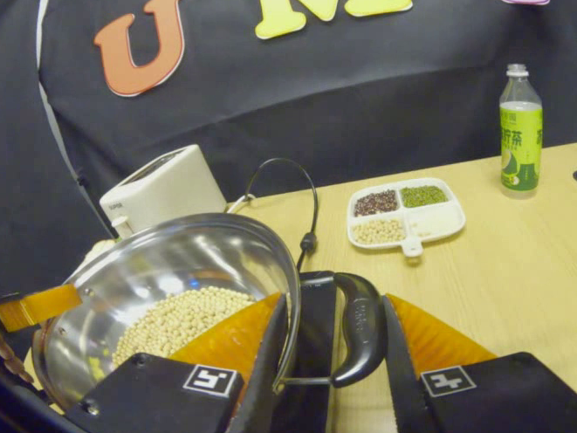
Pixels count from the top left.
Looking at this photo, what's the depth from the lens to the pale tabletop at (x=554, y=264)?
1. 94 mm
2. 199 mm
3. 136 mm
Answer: 2
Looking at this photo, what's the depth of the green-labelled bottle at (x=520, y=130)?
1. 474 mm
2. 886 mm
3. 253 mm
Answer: 3
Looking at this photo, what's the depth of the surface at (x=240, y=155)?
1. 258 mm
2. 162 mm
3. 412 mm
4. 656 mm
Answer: 4
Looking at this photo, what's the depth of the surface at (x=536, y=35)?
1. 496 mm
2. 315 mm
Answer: 2
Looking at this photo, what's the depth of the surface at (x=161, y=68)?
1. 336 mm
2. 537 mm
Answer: 2
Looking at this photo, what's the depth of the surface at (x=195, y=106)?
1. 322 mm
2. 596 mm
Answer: 2
